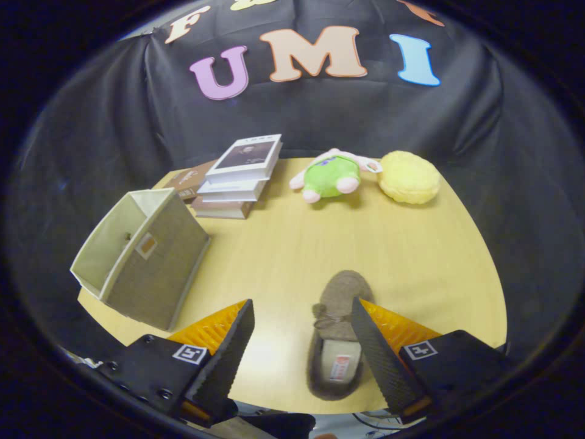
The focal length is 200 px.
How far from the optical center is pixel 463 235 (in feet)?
1.095

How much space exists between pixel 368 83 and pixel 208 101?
2.312 ft

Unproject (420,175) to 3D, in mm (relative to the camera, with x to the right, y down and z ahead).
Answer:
(292, -121, 384)

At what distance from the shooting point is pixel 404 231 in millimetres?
382

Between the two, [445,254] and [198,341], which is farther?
[445,254]

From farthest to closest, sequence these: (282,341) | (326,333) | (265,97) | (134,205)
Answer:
(265,97)
(134,205)
(282,341)
(326,333)

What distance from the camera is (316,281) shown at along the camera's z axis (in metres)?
0.341

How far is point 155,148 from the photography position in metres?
0.841

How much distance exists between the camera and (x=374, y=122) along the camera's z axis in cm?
65.6

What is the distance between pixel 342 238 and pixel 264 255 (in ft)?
0.543

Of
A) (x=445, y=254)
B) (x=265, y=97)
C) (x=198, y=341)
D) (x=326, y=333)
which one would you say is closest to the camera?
(x=198, y=341)

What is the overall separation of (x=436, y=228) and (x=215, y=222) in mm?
542

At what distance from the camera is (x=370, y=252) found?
365 mm

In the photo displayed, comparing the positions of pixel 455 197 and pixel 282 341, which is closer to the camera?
pixel 282 341

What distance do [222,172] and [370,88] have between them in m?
0.632

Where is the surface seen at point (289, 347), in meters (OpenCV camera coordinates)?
(-0.009, 0.232, 0.257)

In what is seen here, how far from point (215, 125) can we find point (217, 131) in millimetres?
35

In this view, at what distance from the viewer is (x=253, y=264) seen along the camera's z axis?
1.276 ft

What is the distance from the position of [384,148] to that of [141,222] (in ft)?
2.953

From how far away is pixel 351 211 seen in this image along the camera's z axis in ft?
1.487

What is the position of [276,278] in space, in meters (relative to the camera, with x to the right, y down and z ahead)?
(-0.031, 0.126, 0.358)

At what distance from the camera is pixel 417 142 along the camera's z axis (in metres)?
0.627

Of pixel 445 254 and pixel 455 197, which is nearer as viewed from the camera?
pixel 445 254
